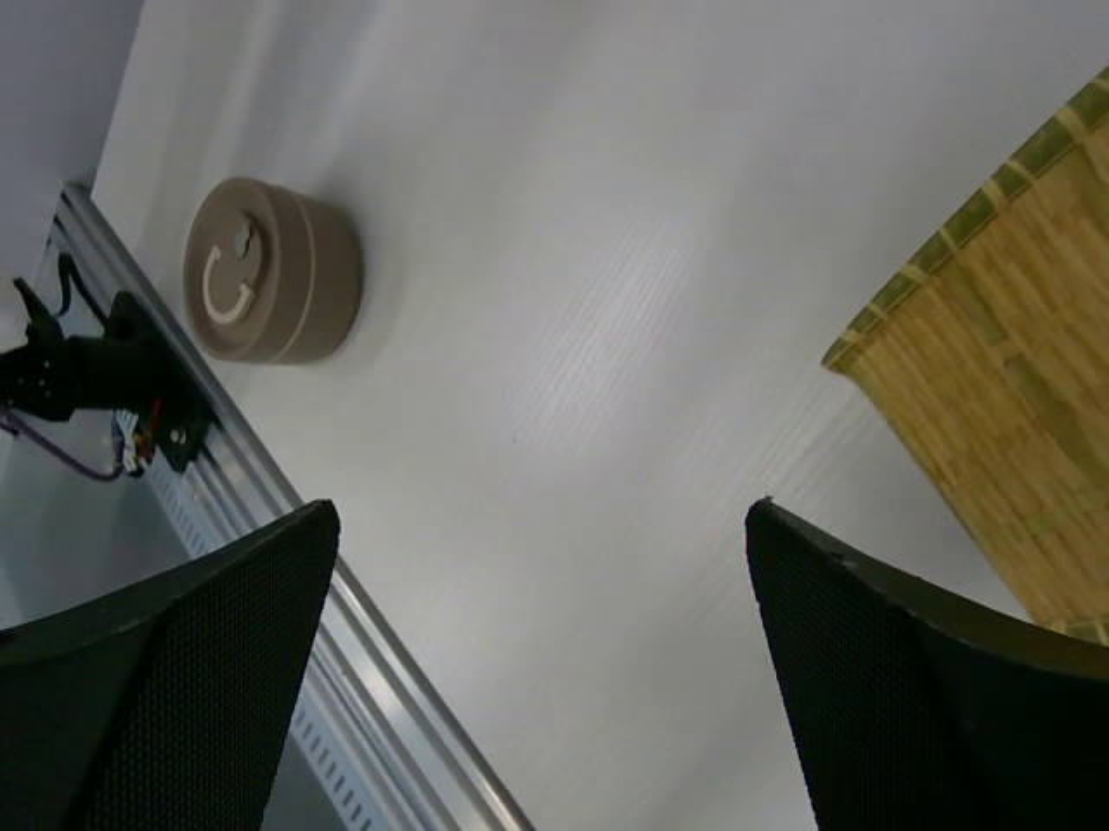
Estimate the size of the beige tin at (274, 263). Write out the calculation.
Real size ≈ 10.8 cm
Endpoints: (265, 362), (281, 187)
Size in pixels = sqrt((281 - 265)^2 + (362 - 187)^2) = 176 px
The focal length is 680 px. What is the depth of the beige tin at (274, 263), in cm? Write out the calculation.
Distance from the camera = focal length * real size / size in pixels = 680 * 10.8 / 176 = 41.7 cm
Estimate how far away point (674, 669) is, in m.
0.31
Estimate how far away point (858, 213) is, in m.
0.26
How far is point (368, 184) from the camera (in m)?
0.44
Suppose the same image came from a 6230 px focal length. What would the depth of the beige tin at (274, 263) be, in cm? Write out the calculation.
Distance from the camera = focal length * real size / size in pixels = 6230 * 10.8 / 176 = 382.3 cm
